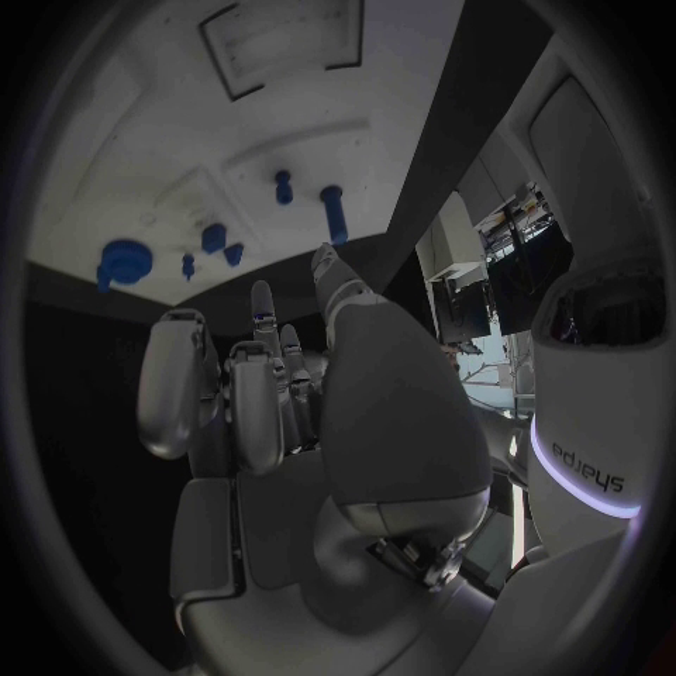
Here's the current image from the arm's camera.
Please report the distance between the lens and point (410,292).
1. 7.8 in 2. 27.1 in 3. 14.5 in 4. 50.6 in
4.
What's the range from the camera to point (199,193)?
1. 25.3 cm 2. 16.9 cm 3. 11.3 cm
3.
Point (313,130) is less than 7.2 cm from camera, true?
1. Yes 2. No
2.
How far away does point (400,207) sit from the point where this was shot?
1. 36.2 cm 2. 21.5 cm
2.
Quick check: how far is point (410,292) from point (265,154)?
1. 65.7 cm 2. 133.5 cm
2.
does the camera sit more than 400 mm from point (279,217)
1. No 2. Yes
1.
